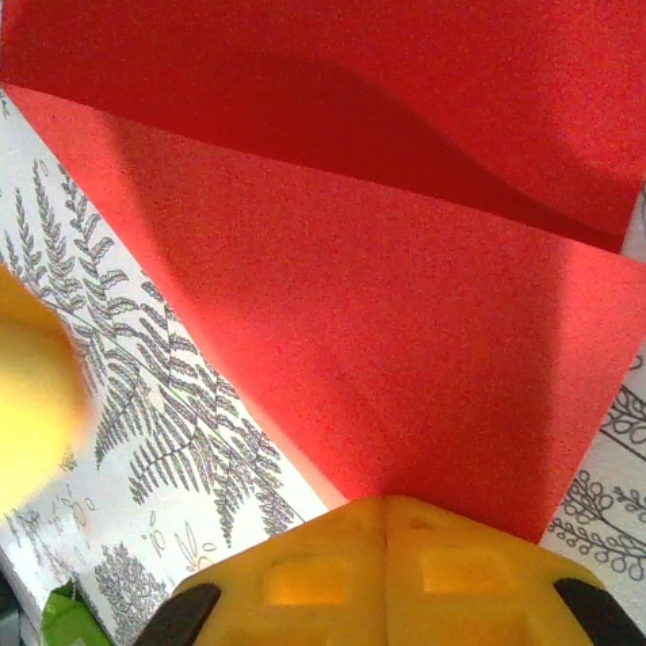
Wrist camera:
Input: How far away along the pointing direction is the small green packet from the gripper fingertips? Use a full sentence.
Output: The approach depth from the fingertips to the small green packet is about 64 millimeters.
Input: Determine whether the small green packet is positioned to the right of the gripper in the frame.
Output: no
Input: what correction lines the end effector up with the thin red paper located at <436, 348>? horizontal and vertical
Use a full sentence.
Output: In its own frame, the gripper should go toward the thin red paper located at <436, 348> by 7 millimeters to the right and 37 millimeters up.
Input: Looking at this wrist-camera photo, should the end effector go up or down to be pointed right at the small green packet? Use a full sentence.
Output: In the wrist camera image, pointing straight at the small green packet requires the gripper to move down.
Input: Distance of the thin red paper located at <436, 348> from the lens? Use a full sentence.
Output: The camera depth at the thin red paper located at <436, 348> is 74 millimeters.
